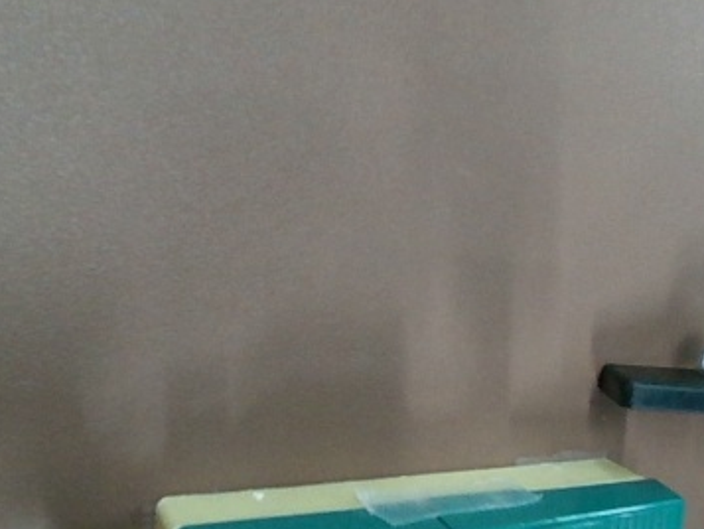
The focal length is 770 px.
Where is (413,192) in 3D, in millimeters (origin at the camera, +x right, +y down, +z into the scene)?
(14, -16, 175)

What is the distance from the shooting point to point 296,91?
16.2 centimetres

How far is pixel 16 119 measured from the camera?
143 mm

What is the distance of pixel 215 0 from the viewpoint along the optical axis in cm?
15.4

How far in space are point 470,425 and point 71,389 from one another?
93 millimetres

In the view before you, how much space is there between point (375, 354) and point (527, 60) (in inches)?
3.14

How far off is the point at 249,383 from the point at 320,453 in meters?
0.02

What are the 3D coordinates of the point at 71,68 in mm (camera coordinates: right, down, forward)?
(-52, -36, 146)

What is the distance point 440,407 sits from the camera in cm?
18.4

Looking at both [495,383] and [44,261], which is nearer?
[44,261]

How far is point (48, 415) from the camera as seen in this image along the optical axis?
15.0cm

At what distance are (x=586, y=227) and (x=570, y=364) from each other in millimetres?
36

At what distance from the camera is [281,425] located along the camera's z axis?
0.553 ft

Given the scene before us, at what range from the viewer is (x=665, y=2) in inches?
7.80

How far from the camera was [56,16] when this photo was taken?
0.14 m

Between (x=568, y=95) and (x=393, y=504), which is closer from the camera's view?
(x=393, y=504)

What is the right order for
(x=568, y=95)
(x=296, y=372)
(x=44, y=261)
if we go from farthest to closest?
1. (x=568, y=95)
2. (x=296, y=372)
3. (x=44, y=261)

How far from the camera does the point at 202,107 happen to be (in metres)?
0.15

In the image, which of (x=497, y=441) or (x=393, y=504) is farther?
(x=497, y=441)

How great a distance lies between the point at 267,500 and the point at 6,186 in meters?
0.08

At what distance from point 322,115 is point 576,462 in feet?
0.37

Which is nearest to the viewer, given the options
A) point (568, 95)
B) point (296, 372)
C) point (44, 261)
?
point (44, 261)

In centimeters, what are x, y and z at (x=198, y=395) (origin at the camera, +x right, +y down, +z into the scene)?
(-3.2, 2.7, 16.1)
